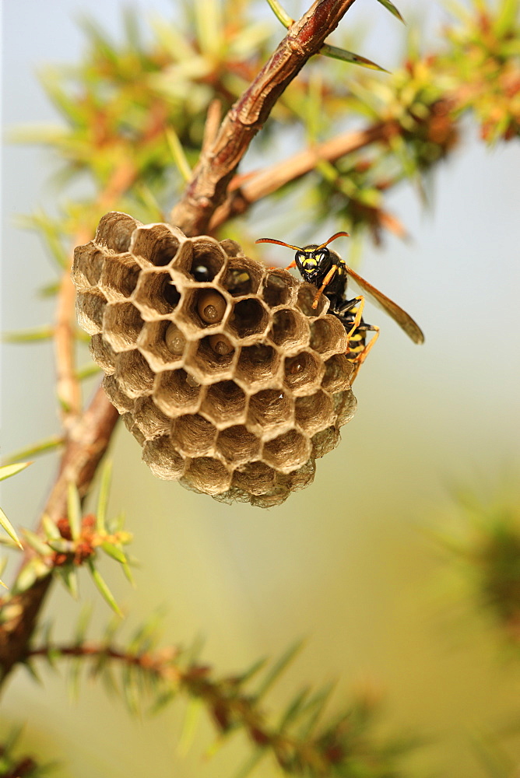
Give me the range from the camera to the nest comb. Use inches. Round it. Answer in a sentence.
The distance between the lens and the nest comb is 3 in.
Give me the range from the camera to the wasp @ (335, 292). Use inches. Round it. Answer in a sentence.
The distance between the lens and the wasp @ (335, 292) is 3 in.
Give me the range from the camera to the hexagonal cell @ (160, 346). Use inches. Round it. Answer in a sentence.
The distance between the lens and the hexagonal cell @ (160, 346) is 3 in.
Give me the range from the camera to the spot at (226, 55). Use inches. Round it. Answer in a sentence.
The distance between the lens and the spot at (226, 55) is 4 in.
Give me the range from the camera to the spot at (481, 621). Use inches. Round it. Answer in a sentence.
The distance between the lens and the spot at (481, 621) is 4 in.
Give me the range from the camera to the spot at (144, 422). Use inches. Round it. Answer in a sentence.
The distance between the lens and the spot at (144, 422) is 3 in.
